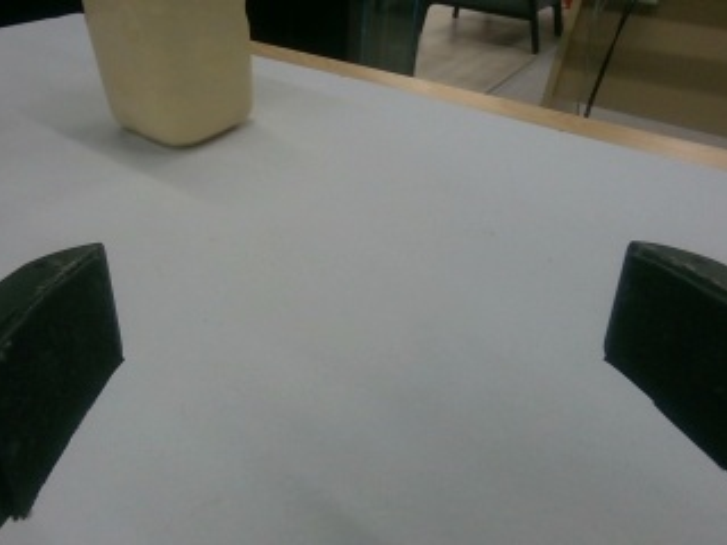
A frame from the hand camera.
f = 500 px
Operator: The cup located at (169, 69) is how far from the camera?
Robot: 292 mm.
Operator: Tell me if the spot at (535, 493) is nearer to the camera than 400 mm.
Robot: Yes.
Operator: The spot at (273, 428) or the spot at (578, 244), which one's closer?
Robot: The spot at (273, 428).
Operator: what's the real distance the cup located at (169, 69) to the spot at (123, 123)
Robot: 71 mm.
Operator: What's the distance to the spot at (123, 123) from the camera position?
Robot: 337 mm.
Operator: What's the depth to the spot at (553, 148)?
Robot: 366 mm.
